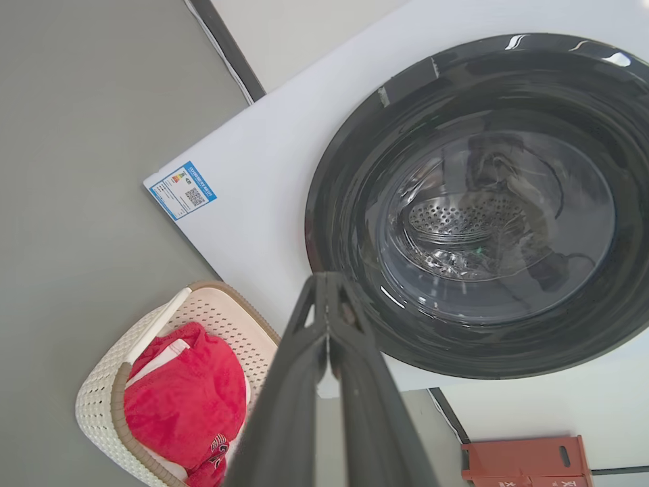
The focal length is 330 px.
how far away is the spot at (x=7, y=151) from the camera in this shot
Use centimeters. approx. 40.8 cm
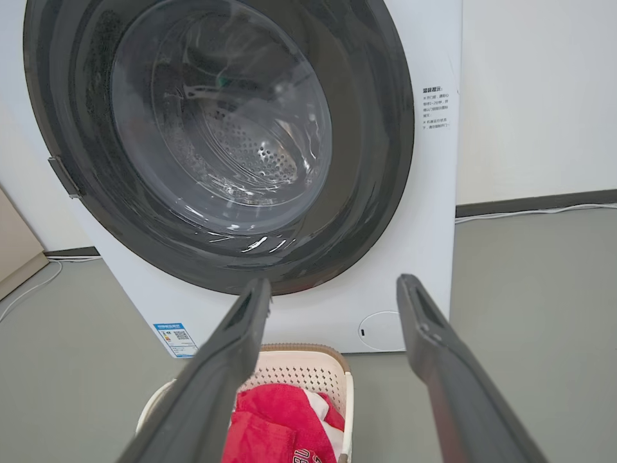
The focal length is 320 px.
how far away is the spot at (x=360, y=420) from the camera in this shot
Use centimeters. approx. 51.4 cm
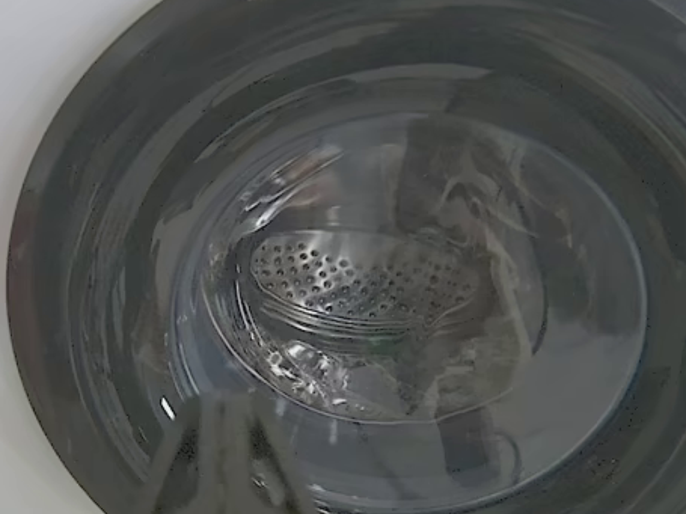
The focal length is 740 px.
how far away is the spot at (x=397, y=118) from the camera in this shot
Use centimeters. approx. 42.9 cm
